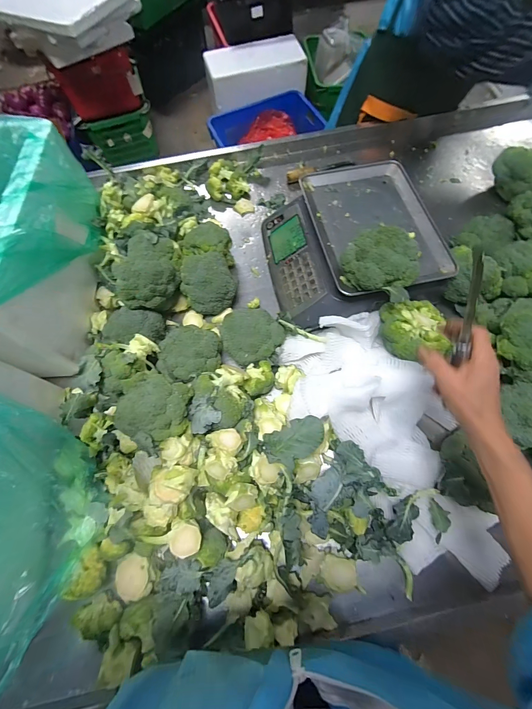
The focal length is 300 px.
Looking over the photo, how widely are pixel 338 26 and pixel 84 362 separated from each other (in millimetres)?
2340

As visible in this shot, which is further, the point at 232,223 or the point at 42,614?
the point at 232,223

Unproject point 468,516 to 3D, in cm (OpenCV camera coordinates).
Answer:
(32.5, 26.1, 47.8)

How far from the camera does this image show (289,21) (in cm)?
159.6

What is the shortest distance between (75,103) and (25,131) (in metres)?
1.487

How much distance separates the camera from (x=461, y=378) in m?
0.347

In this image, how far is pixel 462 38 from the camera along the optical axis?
543 mm

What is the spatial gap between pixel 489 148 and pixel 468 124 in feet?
0.377

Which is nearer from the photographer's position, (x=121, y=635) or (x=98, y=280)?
(x=121, y=635)

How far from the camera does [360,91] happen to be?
849 mm

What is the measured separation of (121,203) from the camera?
672 millimetres

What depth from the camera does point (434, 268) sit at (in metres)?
0.579

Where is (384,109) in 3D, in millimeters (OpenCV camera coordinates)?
(324, -670, 812)

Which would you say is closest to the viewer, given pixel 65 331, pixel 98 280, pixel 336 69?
pixel 65 331

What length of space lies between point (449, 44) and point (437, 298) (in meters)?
0.468

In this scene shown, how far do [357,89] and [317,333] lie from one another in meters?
0.762

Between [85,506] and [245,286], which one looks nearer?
[85,506]

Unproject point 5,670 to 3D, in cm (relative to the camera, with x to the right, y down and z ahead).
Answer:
(-32.2, 39.0, 36.6)

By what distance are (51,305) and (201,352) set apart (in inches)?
11.26

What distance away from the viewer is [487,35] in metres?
0.533

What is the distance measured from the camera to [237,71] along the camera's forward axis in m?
1.551

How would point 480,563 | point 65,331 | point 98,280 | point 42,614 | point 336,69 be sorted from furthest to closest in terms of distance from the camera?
point 336,69 → point 98,280 → point 65,331 → point 480,563 → point 42,614

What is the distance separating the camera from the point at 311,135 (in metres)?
0.824
